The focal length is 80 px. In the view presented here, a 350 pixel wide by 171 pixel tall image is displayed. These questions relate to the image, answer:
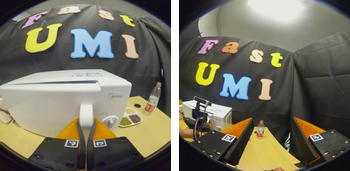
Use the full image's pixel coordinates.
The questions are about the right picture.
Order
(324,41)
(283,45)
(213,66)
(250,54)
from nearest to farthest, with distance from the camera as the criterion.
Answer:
(324,41)
(213,66)
(250,54)
(283,45)

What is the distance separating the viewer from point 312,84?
2.076 feet

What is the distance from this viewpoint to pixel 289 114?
955mm

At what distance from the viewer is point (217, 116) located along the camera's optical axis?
40.2 cm

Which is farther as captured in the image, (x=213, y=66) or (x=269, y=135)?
(x=213, y=66)

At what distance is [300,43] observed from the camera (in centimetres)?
136.9

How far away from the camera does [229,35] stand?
107.0 centimetres

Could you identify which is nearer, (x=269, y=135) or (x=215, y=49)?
(x=269, y=135)

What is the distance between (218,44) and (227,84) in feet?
2.40

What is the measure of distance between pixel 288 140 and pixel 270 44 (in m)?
1.94

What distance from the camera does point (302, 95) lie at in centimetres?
78.7

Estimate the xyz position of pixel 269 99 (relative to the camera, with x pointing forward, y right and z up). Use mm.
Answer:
(986, 59, -216)

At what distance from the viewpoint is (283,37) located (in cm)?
133.4

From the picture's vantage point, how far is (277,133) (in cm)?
92.5

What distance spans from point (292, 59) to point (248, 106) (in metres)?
1.01

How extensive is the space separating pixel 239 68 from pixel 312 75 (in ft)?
2.83

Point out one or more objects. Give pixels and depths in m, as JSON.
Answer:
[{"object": "oven", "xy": [217, 115], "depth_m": 0.416}, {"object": "bottle", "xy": [260, 129], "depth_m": 0.543}]

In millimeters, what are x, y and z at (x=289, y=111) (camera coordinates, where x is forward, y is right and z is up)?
(952, 336, -409)
